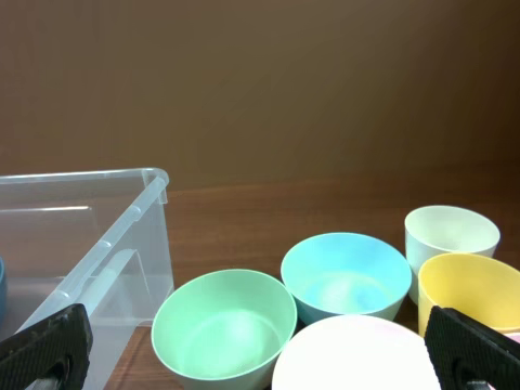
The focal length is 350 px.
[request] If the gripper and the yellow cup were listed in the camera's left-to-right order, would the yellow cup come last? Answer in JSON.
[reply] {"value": "yes"}
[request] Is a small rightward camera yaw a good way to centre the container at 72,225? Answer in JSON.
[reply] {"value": "no"}
